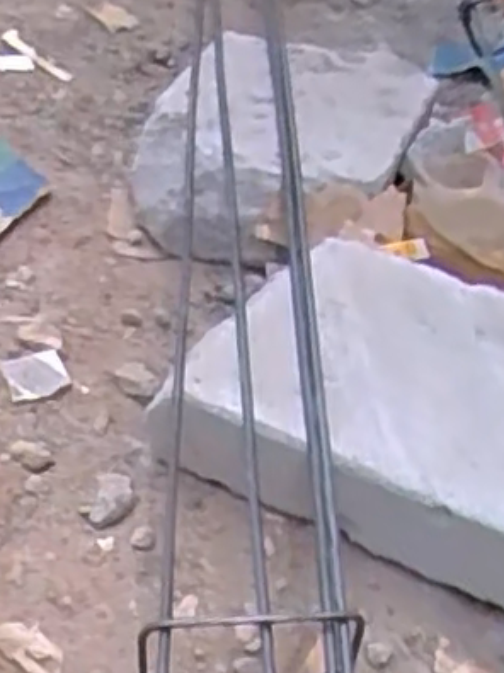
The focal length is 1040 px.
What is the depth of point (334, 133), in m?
0.801
